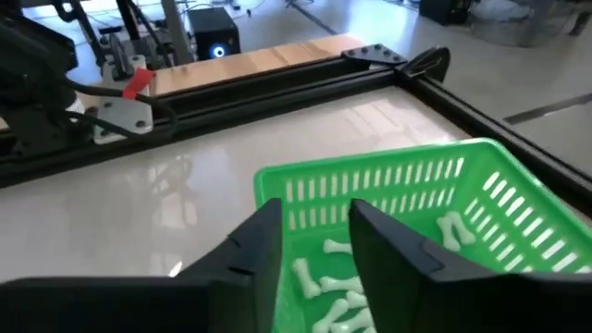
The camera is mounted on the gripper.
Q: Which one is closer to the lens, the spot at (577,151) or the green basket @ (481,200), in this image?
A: the green basket @ (481,200)
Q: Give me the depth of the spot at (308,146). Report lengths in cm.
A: about 28.0 centimetres
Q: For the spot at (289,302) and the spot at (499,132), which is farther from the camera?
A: the spot at (499,132)
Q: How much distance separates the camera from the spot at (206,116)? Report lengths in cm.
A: about 29.8 centimetres
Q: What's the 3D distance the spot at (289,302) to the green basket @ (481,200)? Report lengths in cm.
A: about 13.5 centimetres
